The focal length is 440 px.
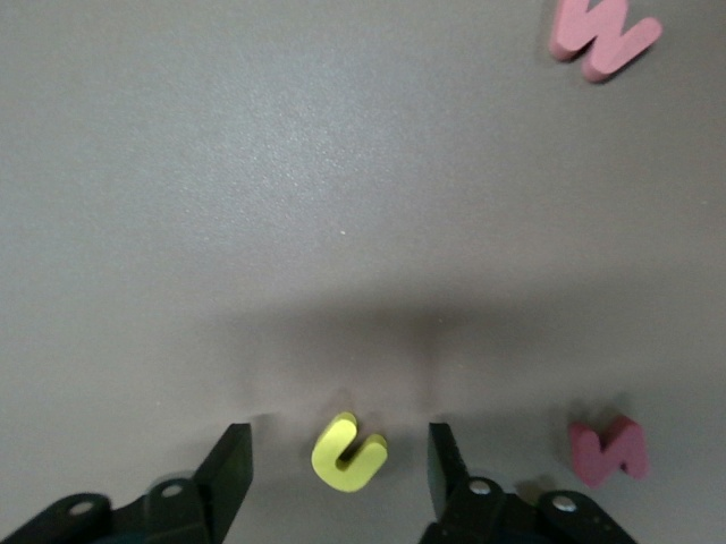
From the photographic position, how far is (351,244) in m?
0.16

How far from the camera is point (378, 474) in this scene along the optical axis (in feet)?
0.56

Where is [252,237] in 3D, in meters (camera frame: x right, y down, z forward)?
(-0.042, -0.015, 0.162)

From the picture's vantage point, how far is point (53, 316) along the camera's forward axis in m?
0.17

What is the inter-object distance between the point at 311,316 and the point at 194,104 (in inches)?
3.46

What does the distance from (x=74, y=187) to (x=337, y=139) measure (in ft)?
0.32

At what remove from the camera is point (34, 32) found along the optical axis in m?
0.16

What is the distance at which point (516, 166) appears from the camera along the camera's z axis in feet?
0.52

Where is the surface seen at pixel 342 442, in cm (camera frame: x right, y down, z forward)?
(-0.9, 6.2, 16.3)

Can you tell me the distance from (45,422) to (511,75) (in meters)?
0.22

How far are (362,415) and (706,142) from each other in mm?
161

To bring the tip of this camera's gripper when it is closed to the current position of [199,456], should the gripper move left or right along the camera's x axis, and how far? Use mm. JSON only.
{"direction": "left", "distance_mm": 54}

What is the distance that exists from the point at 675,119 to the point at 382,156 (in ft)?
0.35

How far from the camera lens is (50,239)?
0.532ft

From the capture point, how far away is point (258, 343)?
6.50 inches

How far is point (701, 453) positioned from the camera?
6.65 inches

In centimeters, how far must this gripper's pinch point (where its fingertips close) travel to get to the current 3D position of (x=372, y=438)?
1.3

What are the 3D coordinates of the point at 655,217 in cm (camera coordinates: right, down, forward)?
(10.6, -2.2, 16.1)

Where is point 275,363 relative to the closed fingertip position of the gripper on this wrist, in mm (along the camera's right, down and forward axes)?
(-24, -30, 1)

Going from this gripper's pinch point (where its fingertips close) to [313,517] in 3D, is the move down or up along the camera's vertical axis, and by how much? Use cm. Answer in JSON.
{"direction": "down", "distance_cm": 3.2}

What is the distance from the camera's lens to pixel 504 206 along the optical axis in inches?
6.31

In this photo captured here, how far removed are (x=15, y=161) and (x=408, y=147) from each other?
0.14 meters
